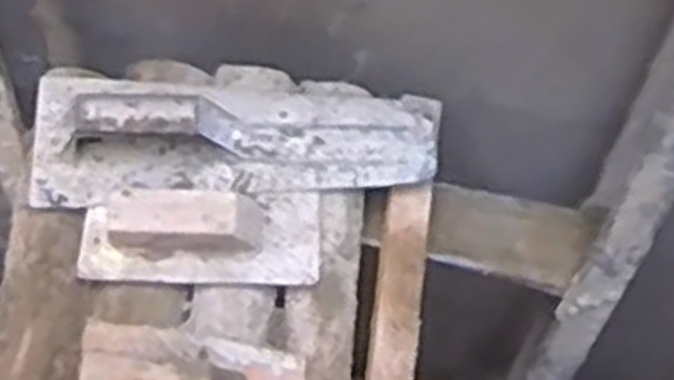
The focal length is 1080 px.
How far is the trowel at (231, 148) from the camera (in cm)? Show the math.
Opposite edges: (33, 138), (438, 164)
Real span ~ 29.5 cm
Span in pixels = sqrt((438 - 33)**2 + (164 - 138)**2) = 406 px
Distance = focal length * real span / span in pixels = 1080 * 29.5 / 406 = 78.5 cm
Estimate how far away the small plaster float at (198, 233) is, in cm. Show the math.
Opposite edges: (81, 233), (319, 241)
Real span ~ 17.1 cm
Span in pixels = sqrt((319 - 81)**2 + (241 - 233)**2) = 238 px
Distance = focal length * real span / span in pixels = 1080 * 17.1 / 238 = 77.6 cm
